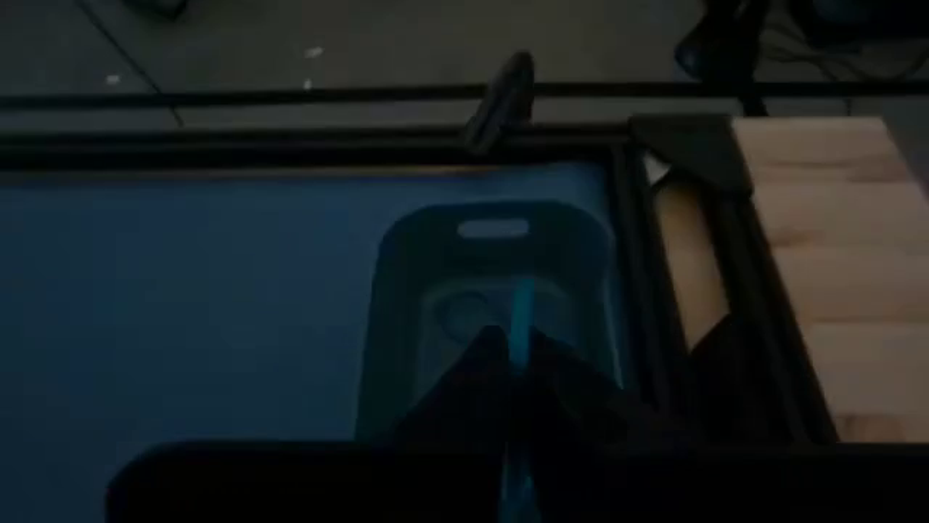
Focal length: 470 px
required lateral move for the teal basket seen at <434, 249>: left
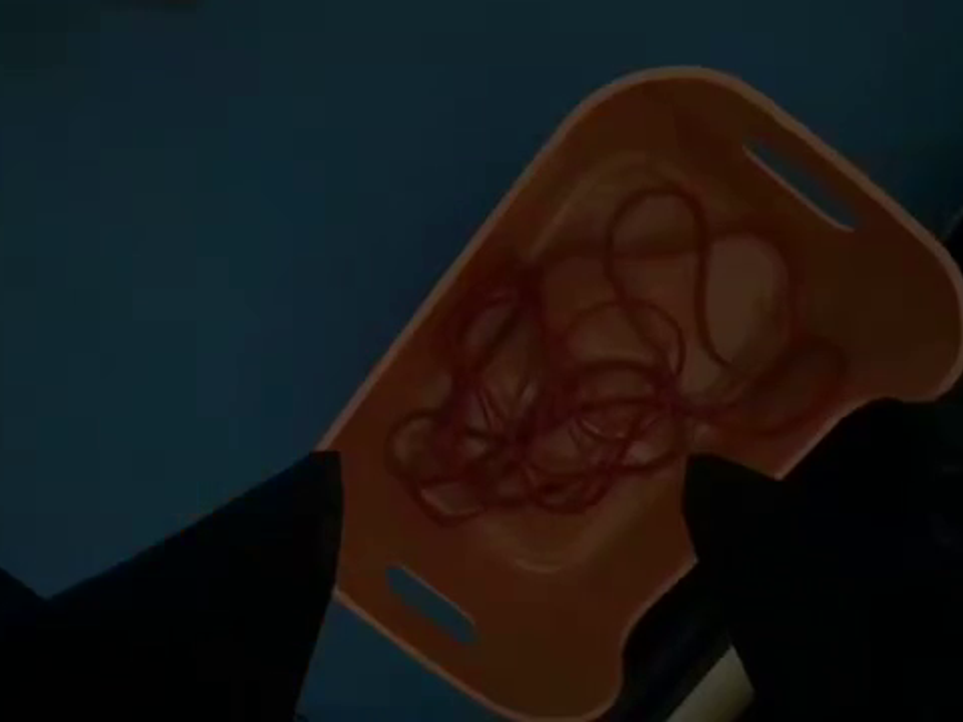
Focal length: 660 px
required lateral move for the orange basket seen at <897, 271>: right
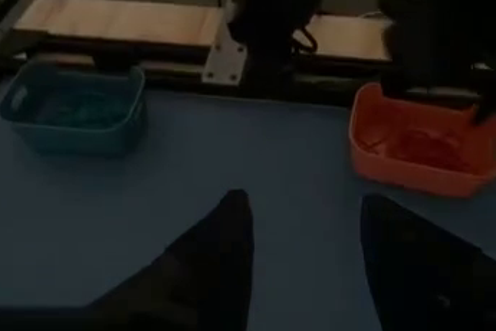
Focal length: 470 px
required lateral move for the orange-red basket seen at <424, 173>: right
